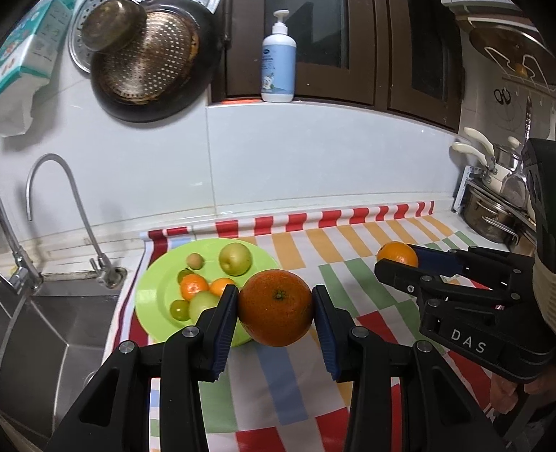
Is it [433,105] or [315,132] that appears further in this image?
[433,105]

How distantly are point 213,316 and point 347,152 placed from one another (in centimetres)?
41.4

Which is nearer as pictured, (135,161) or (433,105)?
(135,161)

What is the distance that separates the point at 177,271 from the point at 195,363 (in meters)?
0.30

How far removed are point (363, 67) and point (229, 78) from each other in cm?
29.8

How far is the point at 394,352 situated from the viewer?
64 millimetres

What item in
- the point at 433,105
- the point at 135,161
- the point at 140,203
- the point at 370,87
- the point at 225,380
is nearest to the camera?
the point at 225,380

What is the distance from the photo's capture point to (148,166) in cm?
33.5

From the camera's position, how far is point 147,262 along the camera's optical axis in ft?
1.17

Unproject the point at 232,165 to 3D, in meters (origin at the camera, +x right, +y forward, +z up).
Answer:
(-0.081, 0.377, 0.107)

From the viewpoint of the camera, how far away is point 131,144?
0.998 feet

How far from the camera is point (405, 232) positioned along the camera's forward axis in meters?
0.46

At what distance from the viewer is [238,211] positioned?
1.395ft

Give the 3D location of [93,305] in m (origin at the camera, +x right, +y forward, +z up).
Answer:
(-0.327, 0.272, -0.138)

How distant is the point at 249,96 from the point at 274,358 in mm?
436

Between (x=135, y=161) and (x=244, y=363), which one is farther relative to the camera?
(x=135, y=161)

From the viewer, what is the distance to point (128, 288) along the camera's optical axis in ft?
0.97

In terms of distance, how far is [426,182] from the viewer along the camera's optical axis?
20.02 inches

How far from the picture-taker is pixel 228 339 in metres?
0.08

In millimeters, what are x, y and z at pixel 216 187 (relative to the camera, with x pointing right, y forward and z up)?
(-112, 391, 70)

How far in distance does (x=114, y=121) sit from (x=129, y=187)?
0.421ft

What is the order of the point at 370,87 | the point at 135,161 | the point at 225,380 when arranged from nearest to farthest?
the point at 225,380 < the point at 135,161 < the point at 370,87

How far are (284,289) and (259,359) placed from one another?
0.17 m
